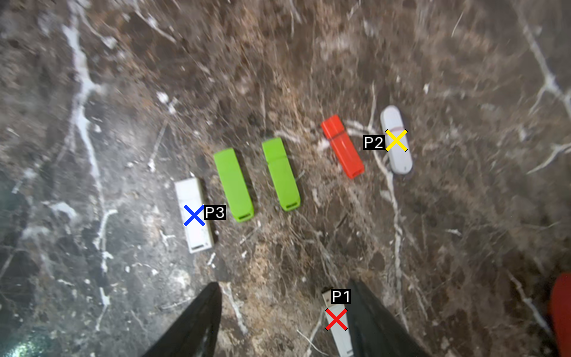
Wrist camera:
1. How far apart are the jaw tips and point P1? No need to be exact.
109 mm.
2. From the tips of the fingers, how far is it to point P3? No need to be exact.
104 mm.
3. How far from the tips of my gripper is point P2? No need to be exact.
163 mm.
